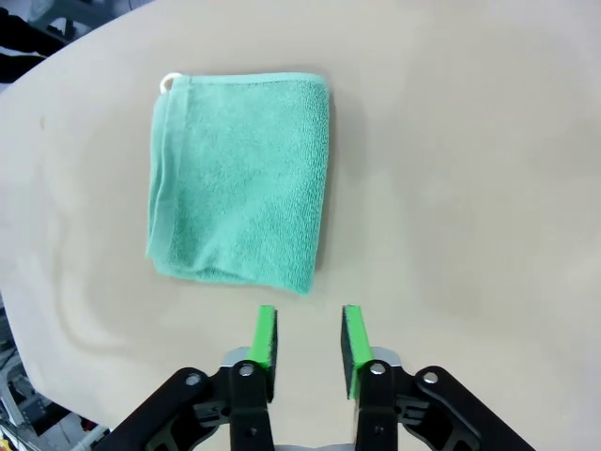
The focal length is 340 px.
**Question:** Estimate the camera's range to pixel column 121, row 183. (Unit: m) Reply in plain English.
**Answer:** It's roughly 0.346 m from the lens.

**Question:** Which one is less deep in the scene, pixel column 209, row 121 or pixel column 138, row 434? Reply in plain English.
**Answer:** Pixel column 138, row 434 is the nearer one.

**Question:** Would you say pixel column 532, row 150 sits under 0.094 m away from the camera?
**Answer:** no

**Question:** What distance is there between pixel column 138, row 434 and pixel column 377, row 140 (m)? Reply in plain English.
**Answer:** Close to 0.258 m.

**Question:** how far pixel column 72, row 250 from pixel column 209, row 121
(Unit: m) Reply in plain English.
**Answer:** I'd say 0.276 m.

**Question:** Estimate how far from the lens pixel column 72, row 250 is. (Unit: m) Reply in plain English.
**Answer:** It's roughly 0.391 m from the lens.

